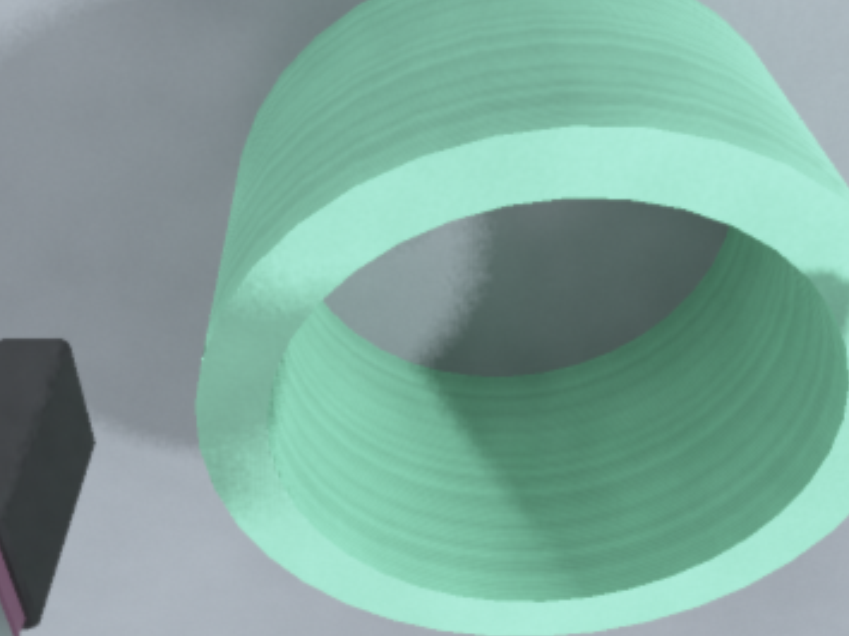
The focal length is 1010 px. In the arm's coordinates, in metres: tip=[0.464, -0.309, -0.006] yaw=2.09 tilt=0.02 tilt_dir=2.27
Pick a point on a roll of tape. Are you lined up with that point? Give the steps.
Roll of tape: pixel (591, 445)
Spot straight below the gripper: (450, 123)
Offset right in the picture ≈ 0.026 m
Offset up in the picture ≈ -0.054 m
Picture right, in the arm's axes = (cos(yaw), sin(yaw)) = (cos(2.09), sin(2.09)) = (-0.496, 0.868)
Picture up, in the arm's axes = (-sin(yaw), cos(yaw)) = (-0.868, -0.496)
Move = offset right · picture right + offset up · picture up = 0.026 · (-0.496, 0.868) + (-0.054) · (-0.868, -0.496) = (0.034, 0.049) m
Target = tip + move = (0.464, -0.309) + (0.034, 0.049) = (0.498, -0.260) m
Distance to move = √(0.034² + 0.049²) = 0.060 m
Lined up (within 0.02 m)? 0.060 ≥ 0.02, so no
